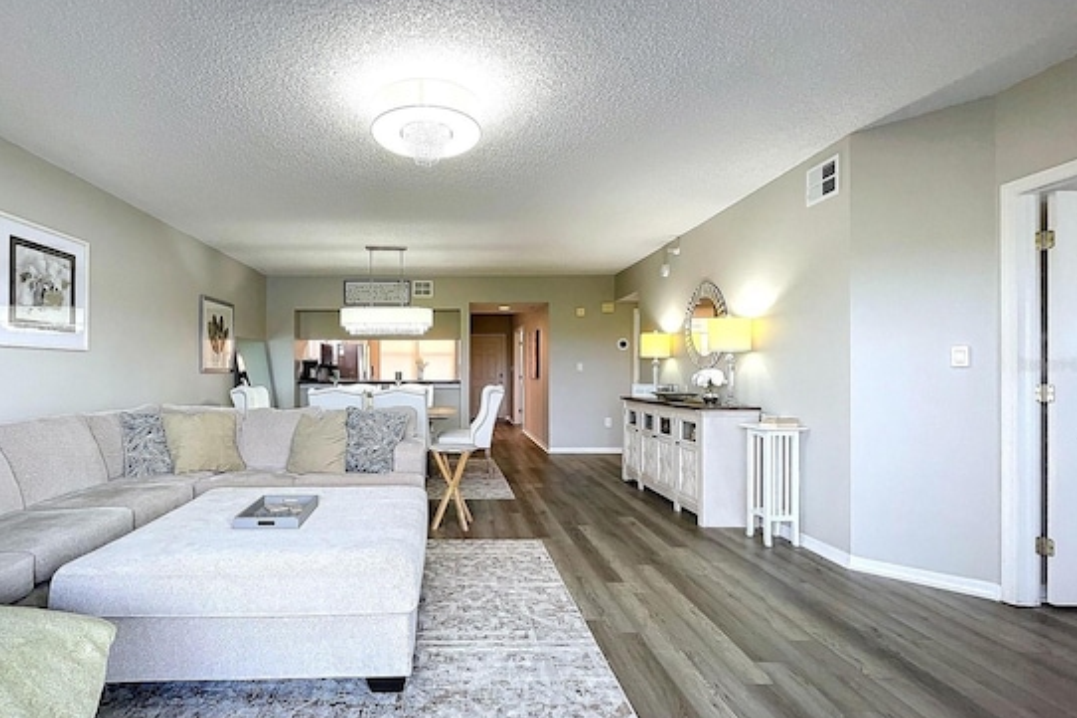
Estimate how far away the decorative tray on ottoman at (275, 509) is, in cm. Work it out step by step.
Edges: (236, 514), (312, 514)
Physical span ≈ 32.0 cm
Span in pixels = 312 - 236 = 76 px
Focal length ≈ 600 px
Distance = focal length × physical span / span in pixels = 600 × 32.0 / 76 = 252.6 cm
